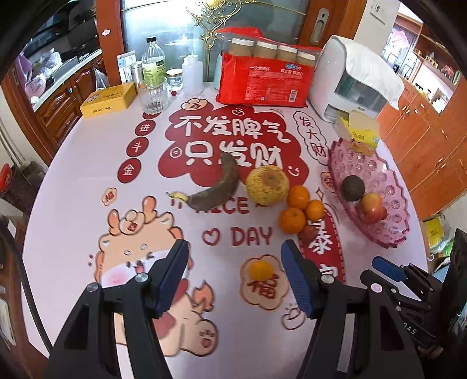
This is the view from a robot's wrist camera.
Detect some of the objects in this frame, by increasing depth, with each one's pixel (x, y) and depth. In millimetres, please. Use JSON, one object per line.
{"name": "yellow pear", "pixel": [266, 185], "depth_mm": 274}
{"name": "orange fruit", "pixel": [292, 220], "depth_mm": 275}
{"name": "red apple", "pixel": [309, 232], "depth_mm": 277}
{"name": "red apple", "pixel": [371, 210], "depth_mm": 284}
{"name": "dark brown banana", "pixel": [213, 197], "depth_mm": 288}
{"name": "orange fruit", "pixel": [314, 211], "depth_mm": 291}
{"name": "orange fruit", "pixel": [298, 196], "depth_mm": 294}
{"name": "dark green avocado", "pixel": [352, 189], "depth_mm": 305}
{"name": "red paper cup package", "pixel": [256, 69], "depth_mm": 368}
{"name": "white plastic bottle", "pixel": [153, 59], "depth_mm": 375}
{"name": "clear drinking glass", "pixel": [153, 95], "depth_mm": 385}
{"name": "yellow cardboard box", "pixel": [120, 97], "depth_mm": 387}
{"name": "white plastic bottle", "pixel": [192, 68], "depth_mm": 403}
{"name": "yellow cardboard box", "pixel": [360, 132], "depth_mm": 410}

